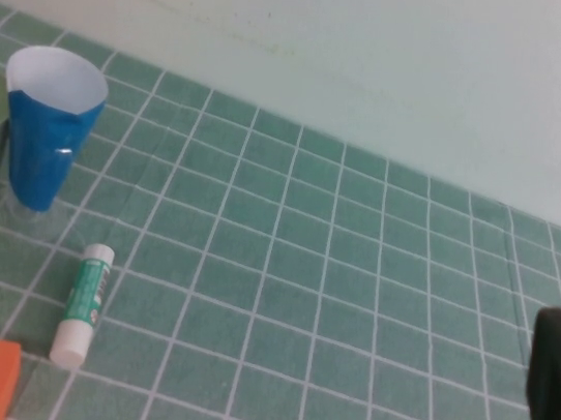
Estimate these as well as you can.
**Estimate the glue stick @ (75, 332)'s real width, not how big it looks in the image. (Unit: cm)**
approximately 2.0 cm

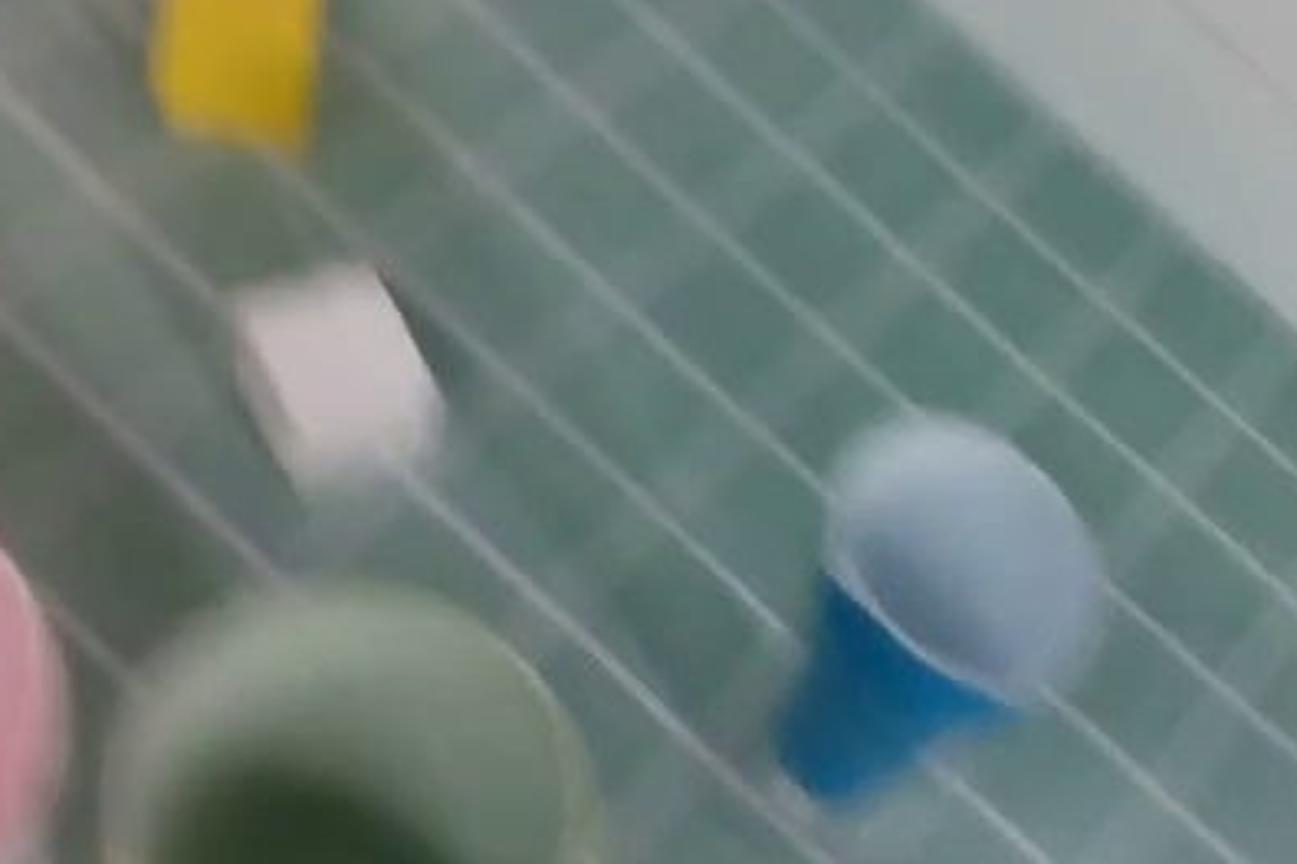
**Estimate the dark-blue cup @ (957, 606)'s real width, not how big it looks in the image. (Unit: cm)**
approximately 5.4 cm

